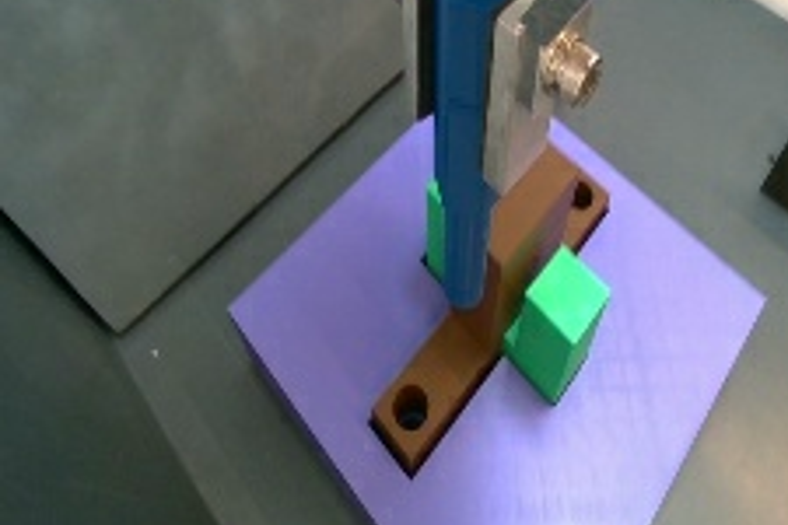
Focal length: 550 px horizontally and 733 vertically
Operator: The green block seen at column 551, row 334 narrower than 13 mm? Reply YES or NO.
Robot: NO
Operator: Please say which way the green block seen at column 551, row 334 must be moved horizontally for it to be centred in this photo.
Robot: left
